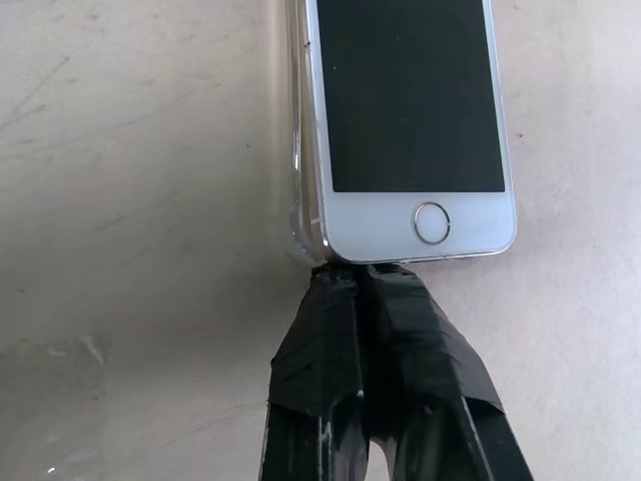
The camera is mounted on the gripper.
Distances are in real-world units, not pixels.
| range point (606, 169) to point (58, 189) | 7.0 inches. |
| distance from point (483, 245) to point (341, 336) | 2.2 inches. |
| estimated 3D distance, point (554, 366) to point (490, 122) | 3.3 inches. |
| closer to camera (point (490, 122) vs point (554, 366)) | Point (490, 122). |
